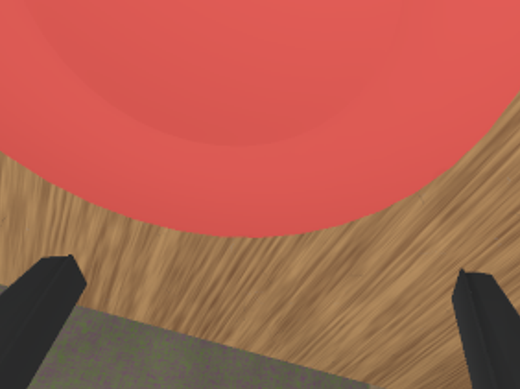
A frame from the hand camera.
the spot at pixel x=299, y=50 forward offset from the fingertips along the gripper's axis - 8.8 cm
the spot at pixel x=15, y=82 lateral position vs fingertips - 11.7 cm to the left
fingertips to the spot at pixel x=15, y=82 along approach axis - 8.0 cm
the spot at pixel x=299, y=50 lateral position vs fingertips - 0.3 cm to the right
